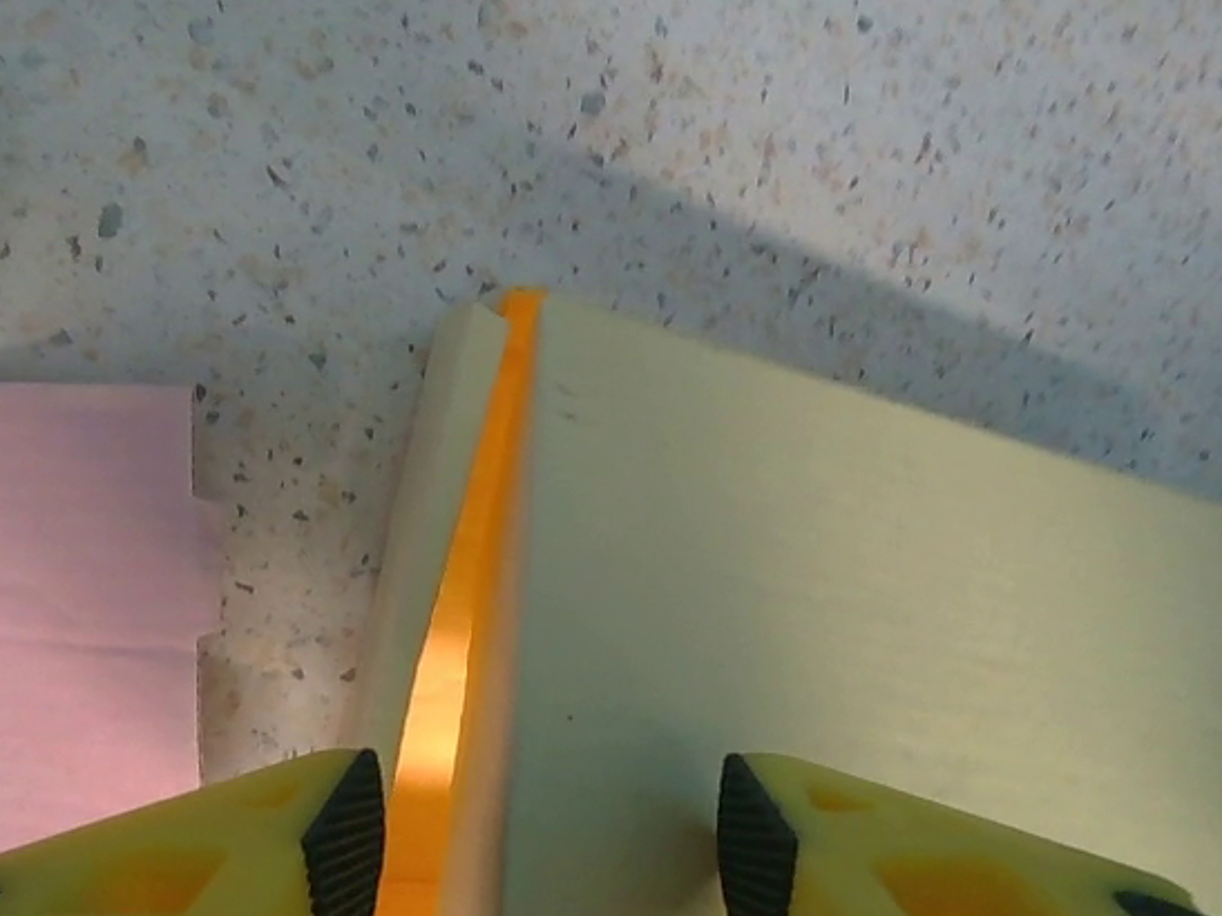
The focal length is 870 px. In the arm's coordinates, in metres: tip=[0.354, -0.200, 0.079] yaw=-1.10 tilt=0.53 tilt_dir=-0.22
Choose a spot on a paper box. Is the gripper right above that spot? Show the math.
Paper box: at (832, 613)
Going straight down, the gripper lands at: (550, 796)
Gap right in the picture ≈ 0.044 m
Gap up in the picture ≈ 0.014 m
Picture right, in the arm's axes = (cos(yaw), sin(yaw)) = (cos(-1.10), sin(-1.10)) = (0.454, -0.891)
Picture up, in the arm's axes = (-sin(yaw), cos(yaw)) = (0.891, 0.454)
Move = gap right × picture right + gap up × picture up = 0.044 × (0.454, -0.891) + 0.014 × (0.891, 0.454) = (0.032, -0.033) m
Goal = tip + move = (0.354, -0.200) + (0.032, -0.033) = (0.386, -0.233) m
Distance to move = √(0.032² + (-0.033)²) = 0.046 m
Lined up (within 0.02 m)? 0.046 ≥ 0.02, so no
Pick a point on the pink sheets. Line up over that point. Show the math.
Pink sheets: at (3, 613)
Going straight down, the gripper lands at: (550, 796)
Gap right in the picture ≈ -0.066 m
Gap up in the picture ≈ 0.010 m
Picture right, in the arm's axes = (cos(yaw), sin(yaw)) = (cos(-1.10), sin(-1.10)) = (0.454, -0.891)
Picture up, in the arm's axes = (-sin(yaw), cos(yaw)) = (0.891, 0.454)
Move = gap right × picture right + gap up × picture up = -0.066 × (0.454, -0.891) + 0.010 × (0.891, 0.454) = (-0.021, 0.063) m
Goal = tip + move = (0.354, -0.200) + (-0.021, 0.063) = (0.333, -0.137) m
Distance to move = √((-0.021)² + 0.063²) = 0.066 m
Already lined up (within 0.02 m)? 0.066 ≥ 0.02, so no
